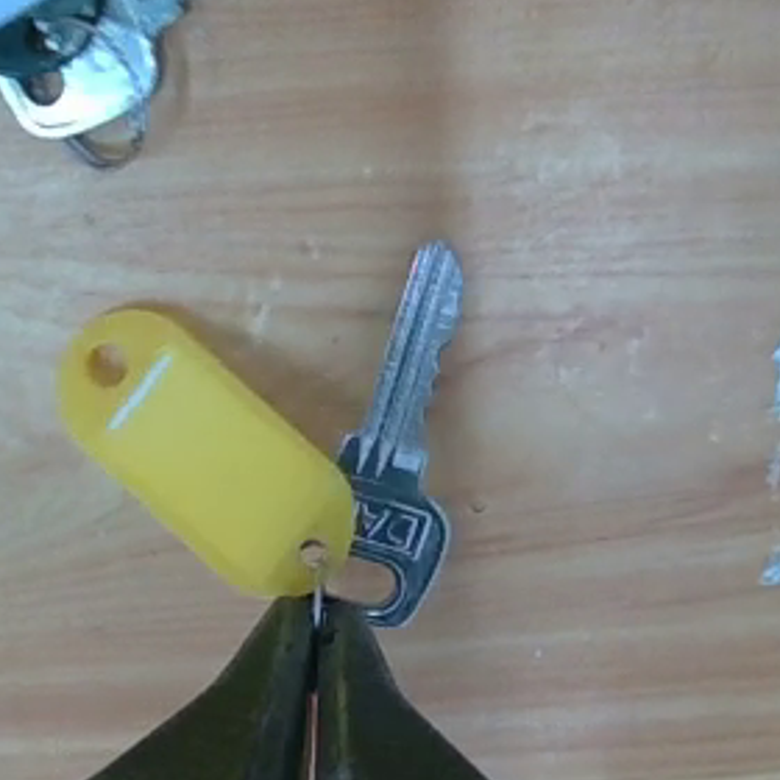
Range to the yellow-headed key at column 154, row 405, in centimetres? 15.2
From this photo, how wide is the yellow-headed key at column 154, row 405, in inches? 0.9
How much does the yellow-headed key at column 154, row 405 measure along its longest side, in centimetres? 4.8
